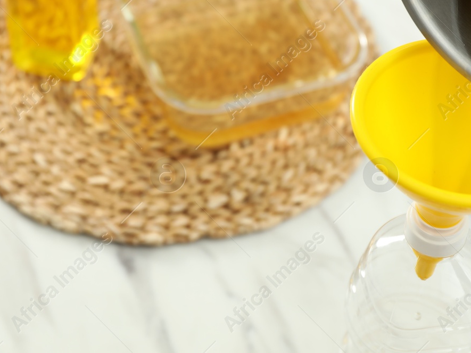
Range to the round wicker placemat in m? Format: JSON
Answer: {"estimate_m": 0.932}
